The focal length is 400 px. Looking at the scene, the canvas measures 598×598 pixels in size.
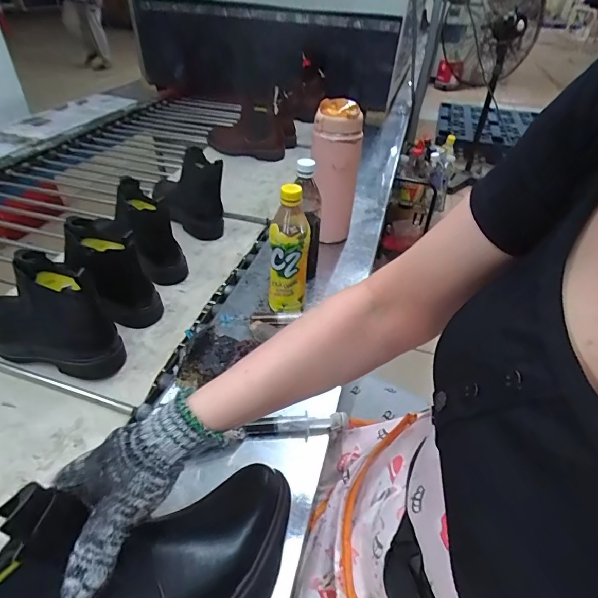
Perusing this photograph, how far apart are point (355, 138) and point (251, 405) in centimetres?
56.6

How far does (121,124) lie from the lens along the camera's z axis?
1.445 m

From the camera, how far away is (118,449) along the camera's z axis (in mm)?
310

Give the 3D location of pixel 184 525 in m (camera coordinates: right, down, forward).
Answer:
(-0.099, 0.196, 0.348)

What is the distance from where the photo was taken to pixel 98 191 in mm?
1070

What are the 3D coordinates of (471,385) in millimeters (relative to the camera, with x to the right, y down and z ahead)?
(90, 45, 209)

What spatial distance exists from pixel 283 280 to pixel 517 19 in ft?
8.337

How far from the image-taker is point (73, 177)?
113.4 cm

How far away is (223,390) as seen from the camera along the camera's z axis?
332 mm

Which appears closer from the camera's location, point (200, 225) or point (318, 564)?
point (318, 564)

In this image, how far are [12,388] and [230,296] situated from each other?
0.343 m

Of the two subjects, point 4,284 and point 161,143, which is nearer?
point 4,284

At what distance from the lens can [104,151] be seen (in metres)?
1.293

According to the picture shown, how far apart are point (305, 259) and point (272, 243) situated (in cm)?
5.5

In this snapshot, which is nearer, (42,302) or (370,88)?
(42,302)

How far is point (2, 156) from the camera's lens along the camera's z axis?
3.606ft

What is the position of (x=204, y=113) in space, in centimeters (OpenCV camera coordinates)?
(-36.5, -71.1, 154.6)

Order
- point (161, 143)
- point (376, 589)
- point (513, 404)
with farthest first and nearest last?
point (161, 143) → point (376, 589) → point (513, 404)

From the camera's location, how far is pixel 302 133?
1402 mm

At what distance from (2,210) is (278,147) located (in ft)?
2.567

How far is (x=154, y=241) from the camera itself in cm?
71.2

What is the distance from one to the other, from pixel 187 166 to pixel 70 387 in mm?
520

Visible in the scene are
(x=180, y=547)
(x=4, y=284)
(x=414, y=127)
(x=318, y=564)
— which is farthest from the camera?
(x=414, y=127)
